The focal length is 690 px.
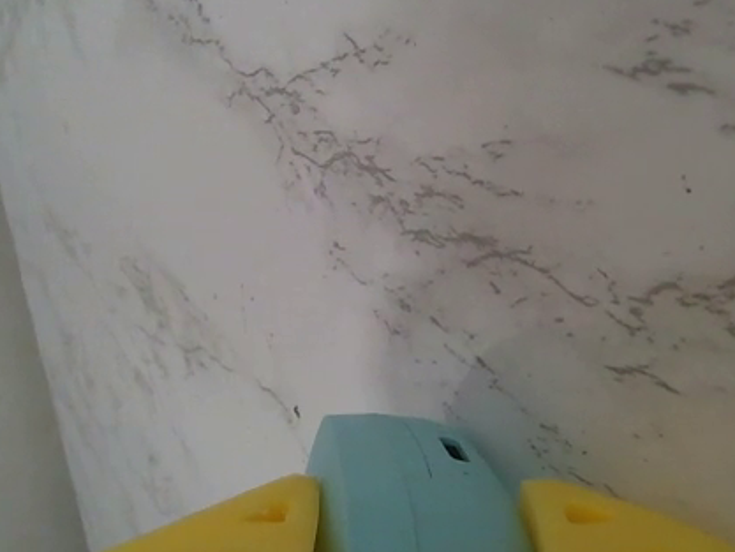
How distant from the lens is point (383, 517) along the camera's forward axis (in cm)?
8.0

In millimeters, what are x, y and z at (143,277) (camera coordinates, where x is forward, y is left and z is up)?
(254, 80, 0)

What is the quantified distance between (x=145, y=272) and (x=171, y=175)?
5.9 centimetres

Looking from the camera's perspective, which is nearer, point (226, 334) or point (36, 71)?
point (226, 334)

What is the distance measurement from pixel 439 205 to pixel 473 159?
11mm

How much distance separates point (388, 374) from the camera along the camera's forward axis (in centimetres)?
13.1

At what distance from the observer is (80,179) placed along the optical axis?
0.30m

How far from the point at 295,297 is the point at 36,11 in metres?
0.22

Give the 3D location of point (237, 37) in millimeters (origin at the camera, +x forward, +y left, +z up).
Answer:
(147, 28, 51)

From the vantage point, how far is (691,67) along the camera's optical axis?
6.6 centimetres

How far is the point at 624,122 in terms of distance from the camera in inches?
2.94

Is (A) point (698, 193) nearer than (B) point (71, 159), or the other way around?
(A) point (698, 193)

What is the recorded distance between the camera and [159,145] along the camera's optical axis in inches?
8.09

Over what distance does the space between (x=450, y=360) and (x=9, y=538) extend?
0.62 meters

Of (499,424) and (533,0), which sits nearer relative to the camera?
(533,0)

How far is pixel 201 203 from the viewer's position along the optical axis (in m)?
0.19

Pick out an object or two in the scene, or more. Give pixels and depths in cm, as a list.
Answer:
- teal case [425,545]: 7.7 cm

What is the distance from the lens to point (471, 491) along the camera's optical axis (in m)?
0.09
